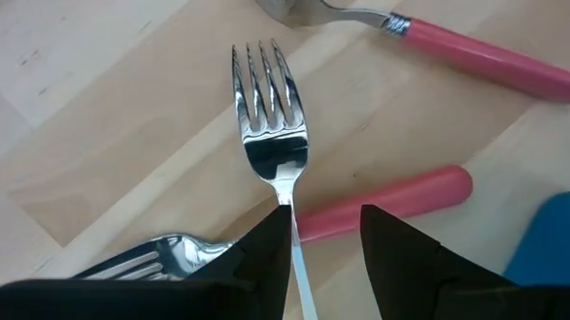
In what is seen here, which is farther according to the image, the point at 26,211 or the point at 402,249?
the point at 26,211

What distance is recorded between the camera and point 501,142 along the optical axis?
151mm

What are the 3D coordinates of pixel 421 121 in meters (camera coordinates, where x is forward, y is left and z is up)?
(0.149, -0.066, 0.018)

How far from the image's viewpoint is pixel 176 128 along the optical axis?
5.77 inches

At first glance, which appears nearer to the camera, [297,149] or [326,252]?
[297,149]

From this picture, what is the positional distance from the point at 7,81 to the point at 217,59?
0.307 ft

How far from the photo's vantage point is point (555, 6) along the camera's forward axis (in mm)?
147

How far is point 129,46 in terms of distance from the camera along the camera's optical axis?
0.470ft

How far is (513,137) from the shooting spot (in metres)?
0.151

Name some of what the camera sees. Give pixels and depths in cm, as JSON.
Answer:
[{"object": "pink-handled fork", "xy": [487, 56], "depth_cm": 13.5}, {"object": "red-handled fork", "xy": [390, 203], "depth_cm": 14.3}, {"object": "orange-handled fork", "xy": [307, 10], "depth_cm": 14.4}]

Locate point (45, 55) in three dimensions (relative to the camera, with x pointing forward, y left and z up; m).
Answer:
(0.143, 0.107, 0.046)

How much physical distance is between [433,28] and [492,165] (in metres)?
0.074

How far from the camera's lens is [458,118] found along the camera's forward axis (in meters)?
0.150

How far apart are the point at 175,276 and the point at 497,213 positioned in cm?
16.1

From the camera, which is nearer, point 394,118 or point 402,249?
point 402,249

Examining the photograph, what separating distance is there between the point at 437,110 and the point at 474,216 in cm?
5.7

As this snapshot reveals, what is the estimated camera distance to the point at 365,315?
156 millimetres

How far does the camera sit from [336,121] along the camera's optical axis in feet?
0.486
